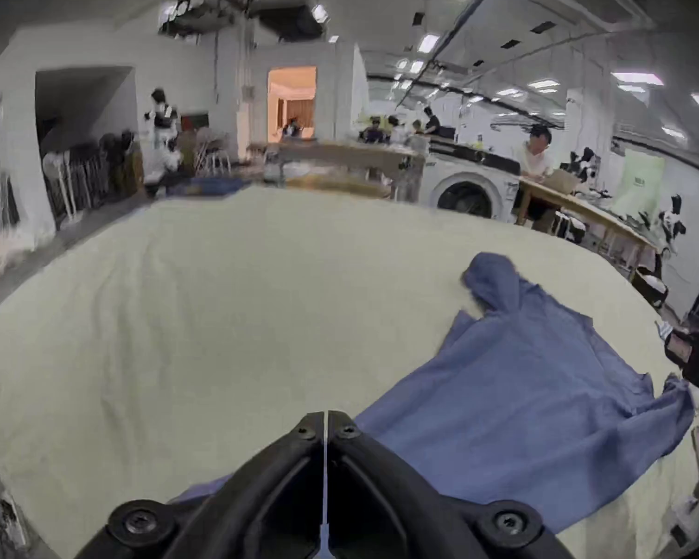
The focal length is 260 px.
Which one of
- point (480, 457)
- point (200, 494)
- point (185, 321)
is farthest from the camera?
point (185, 321)

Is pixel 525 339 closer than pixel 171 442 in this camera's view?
No

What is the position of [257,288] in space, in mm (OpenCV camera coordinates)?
(-136, 12, 377)

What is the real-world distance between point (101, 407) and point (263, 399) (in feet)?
0.590

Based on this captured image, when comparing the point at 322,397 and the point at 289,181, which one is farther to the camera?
the point at 289,181

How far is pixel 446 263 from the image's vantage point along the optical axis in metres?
0.541

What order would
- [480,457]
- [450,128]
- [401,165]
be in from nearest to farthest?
[480,457], [401,165], [450,128]

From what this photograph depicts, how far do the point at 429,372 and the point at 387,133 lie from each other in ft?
9.260

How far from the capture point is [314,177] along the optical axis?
1935 mm

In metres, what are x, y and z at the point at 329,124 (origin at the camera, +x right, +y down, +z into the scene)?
(-0.372, -3.575, 5.437)

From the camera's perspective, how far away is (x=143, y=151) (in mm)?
3237

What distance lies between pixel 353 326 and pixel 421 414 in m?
0.142

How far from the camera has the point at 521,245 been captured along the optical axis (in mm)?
751

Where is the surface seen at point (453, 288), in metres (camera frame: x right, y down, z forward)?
(0.185, 0.015, 0.451)

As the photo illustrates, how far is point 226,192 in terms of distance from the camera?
807 mm

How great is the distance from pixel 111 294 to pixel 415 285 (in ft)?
1.677

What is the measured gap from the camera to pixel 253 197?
2.668 ft

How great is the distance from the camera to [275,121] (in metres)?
5.530

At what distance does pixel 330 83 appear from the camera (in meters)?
4.912

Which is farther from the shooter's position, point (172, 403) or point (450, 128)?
point (450, 128)

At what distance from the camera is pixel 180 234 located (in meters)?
0.515

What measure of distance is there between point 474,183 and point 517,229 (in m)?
0.519

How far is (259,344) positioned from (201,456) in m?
0.144
